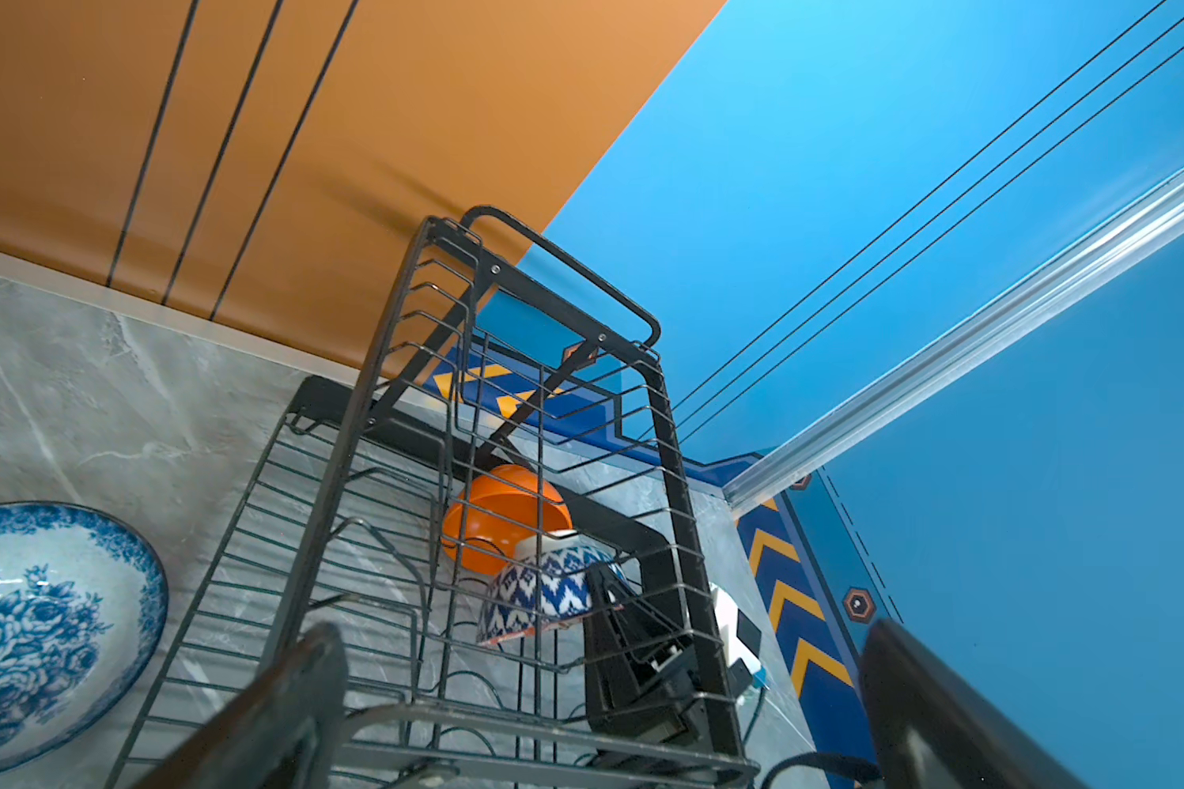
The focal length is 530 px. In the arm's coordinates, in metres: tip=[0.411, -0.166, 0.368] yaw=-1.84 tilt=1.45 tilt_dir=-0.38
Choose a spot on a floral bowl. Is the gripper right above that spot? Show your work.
Floral bowl: at (18, 599)
Where the gripper would land: below the picture
Offset right in the picture ≈ -0.119 m
Offset up in the picture ≈ 0.115 m
Picture right, in the arm's axes = (cos(yaw), sin(yaw)) = (cos(-1.84), sin(-1.84)) = (-0.266, -0.964)
Picture up, in the arm's axes = (-sin(yaw), cos(yaw)) = (0.964, -0.266)
Move = offset right · picture right + offset up · picture up = -0.119 · (-0.266, -0.964) + 0.115 · (0.964, -0.266) = (0.143, 0.084) m
Target = tip + move = (0.411, -0.166) + (0.143, 0.084) = (0.554, -0.082) m
Distance to move = √(0.143² + 0.084²) = 0.166 m
Lined up (within 0.02 m)? 0.166 ≥ 0.02, so no
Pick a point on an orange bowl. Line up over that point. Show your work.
Orange bowl: at (493, 520)
Where the gripper would land: below the picture
Offset right in the picture ≈ 0.112 m
Offset up in the picture ≈ 0.235 m
Picture right, in the arm's axes = (cos(yaw), sin(yaw)) = (cos(-1.84), sin(-1.84)) = (-0.266, -0.964)
Picture up, in the arm's axes = (-sin(yaw), cos(yaw)) = (0.964, -0.266)
Move = offset right · picture right + offset up · picture up = 0.112 · (-0.266, -0.964) + 0.235 · (0.964, -0.266) = (0.197, -0.170) m
Target = tip + move = (0.411, -0.166) + (0.197, -0.170) = (0.608, -0.336) m
Distance to move = √(0.197² + (-0.170)²) = 0.260 m
Lined up before moving (within 0.02 m)? 0.260 ≥ 0.02, so no
